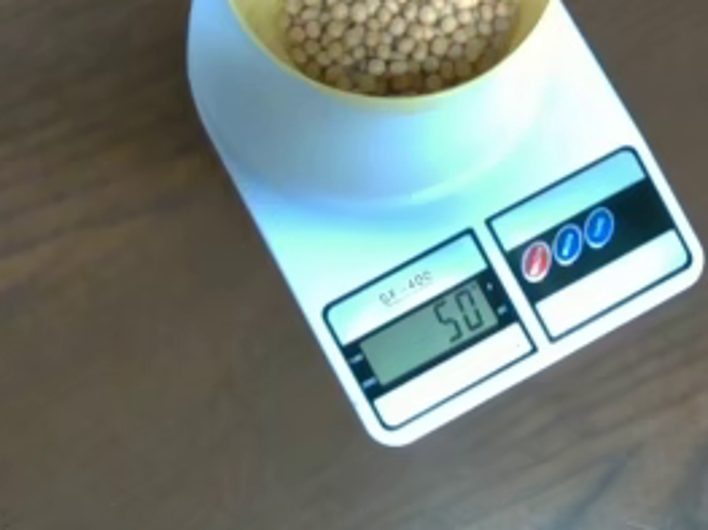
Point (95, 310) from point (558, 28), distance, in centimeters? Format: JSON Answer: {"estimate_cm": 22.1}
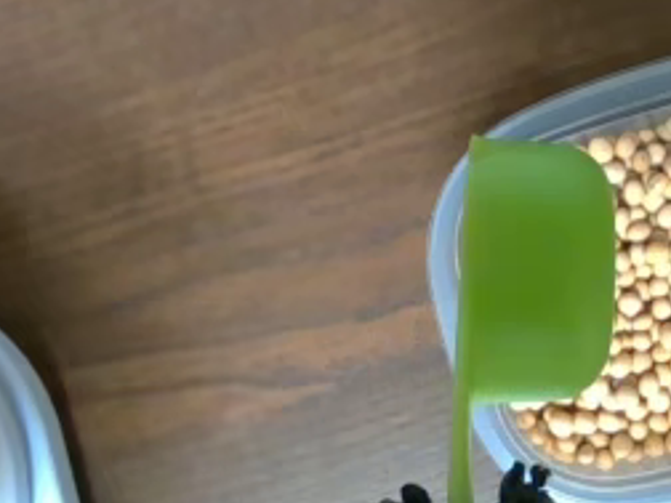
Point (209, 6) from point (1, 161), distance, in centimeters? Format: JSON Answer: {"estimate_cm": 10.0}
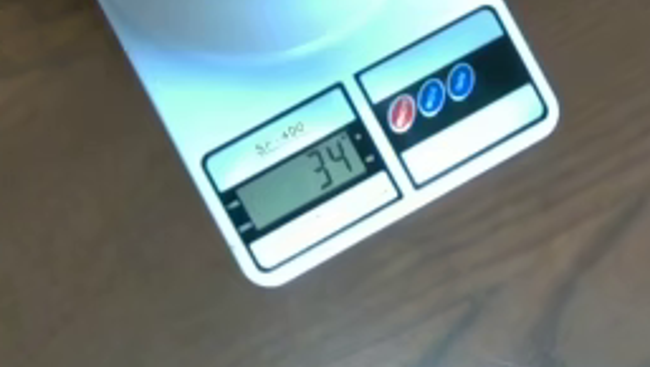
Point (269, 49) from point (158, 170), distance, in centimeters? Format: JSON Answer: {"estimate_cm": 7.5}
